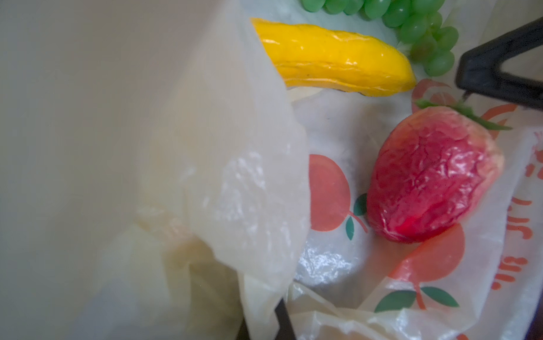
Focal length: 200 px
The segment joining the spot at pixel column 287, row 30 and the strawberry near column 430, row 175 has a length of 0.095 m.
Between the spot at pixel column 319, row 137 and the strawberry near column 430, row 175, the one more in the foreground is the strawberry near column 430, row 175.
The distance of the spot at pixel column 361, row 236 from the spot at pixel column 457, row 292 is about 0.046 m.
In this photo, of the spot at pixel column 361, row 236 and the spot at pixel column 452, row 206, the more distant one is the spot at pixel column 361, row 236.
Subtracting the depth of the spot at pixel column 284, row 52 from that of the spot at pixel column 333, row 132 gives 0.027 m.
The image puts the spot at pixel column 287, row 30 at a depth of 0.102 m.
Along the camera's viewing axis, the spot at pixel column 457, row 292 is 0.093 m out.
